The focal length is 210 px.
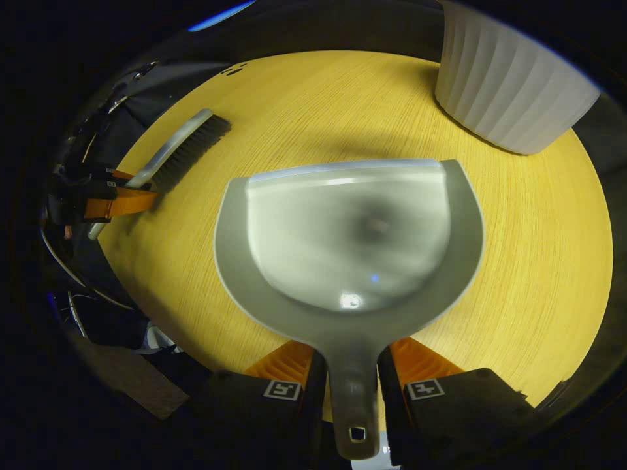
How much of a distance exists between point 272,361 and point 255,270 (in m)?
0.084

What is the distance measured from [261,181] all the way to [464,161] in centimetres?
19.5

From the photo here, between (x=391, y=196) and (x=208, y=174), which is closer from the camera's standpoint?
(x=391, y=196)

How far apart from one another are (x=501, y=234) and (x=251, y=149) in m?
0.272

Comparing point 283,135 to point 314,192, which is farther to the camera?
point 283,135

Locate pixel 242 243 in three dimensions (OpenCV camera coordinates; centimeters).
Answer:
(-5.9, 0.7, 16.6)

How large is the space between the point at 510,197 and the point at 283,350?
0.247 meters

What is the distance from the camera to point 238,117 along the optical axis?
0.244 meters

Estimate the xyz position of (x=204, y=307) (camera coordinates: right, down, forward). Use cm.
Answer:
(-10.8, 7.5, 16.9)

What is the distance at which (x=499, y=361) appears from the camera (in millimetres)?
95

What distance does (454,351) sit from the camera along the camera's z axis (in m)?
0.116

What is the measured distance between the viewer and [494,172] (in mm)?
145

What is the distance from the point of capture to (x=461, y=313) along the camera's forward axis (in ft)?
0.408

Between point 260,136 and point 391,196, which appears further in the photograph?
point 260,136

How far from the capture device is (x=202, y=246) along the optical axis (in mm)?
185

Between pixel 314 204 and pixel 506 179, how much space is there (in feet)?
0.656

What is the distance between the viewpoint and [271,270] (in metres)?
0.164

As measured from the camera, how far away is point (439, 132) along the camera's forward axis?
16.8 cm

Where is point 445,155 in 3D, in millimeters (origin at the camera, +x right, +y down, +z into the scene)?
(125, -92, 161)

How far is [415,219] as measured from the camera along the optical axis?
0.145 m

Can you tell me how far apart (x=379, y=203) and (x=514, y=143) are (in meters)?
0.196
